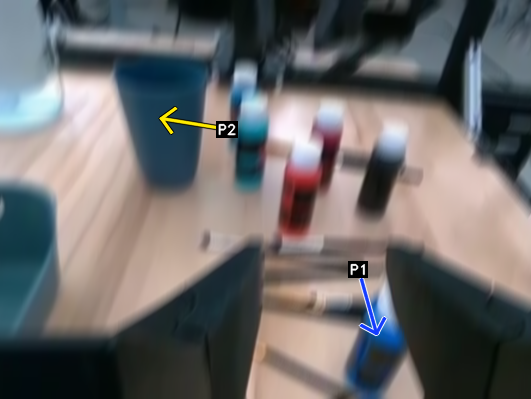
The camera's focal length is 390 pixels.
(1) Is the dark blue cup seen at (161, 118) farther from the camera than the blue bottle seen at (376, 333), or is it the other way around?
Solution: dark blue cup
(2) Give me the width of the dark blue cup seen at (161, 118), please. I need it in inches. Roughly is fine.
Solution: 3
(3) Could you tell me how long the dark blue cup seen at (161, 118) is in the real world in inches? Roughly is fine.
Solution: 5
